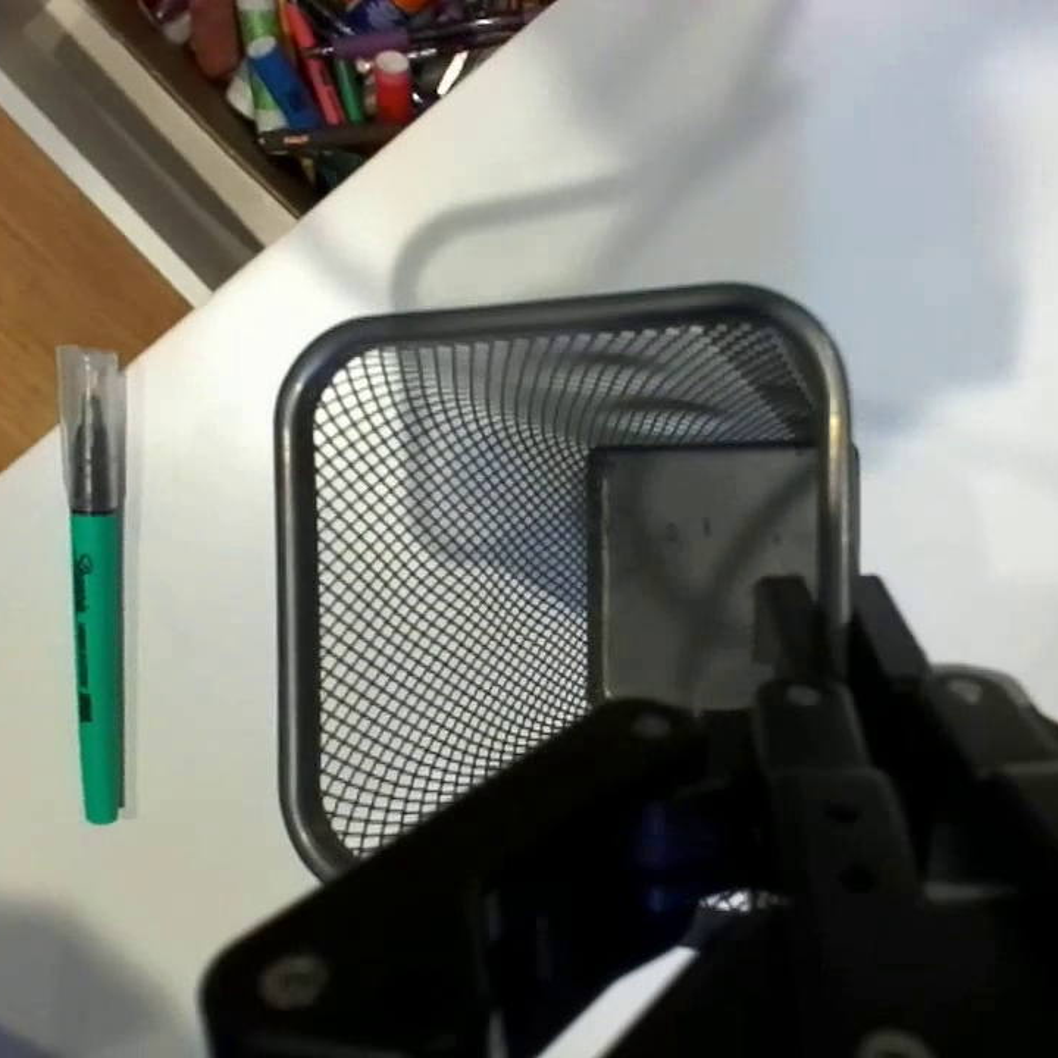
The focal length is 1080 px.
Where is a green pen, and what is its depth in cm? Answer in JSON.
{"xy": [85, 369], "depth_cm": 26.7}
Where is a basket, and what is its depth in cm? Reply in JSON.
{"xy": [569, 460], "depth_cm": 25.6}
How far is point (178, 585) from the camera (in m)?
0.29
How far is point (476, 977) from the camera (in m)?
0.09
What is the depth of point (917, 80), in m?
0.29
